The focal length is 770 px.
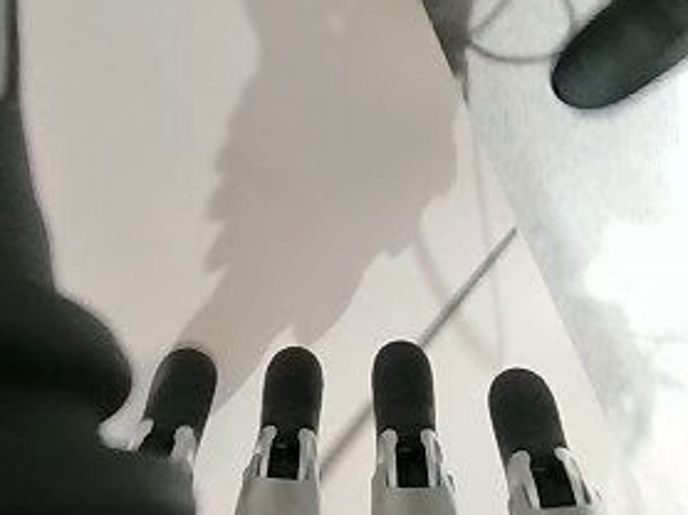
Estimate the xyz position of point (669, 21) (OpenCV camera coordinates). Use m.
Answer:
(0.215, -0.157, 0.521)

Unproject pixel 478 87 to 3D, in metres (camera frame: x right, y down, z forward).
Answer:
(0.109, -0.137, 0.626)

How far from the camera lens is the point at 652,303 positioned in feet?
2.060

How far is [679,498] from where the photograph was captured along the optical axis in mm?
662

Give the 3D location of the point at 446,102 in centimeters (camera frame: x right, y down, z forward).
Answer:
(6.7, -10.2, 50.6)

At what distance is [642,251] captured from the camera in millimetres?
620

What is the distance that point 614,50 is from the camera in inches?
21.17

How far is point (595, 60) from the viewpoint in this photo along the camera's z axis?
546mm

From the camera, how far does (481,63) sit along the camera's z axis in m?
0.621

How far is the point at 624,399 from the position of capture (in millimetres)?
656

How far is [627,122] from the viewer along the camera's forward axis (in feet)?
1.967

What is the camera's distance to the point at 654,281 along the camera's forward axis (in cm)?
62.3
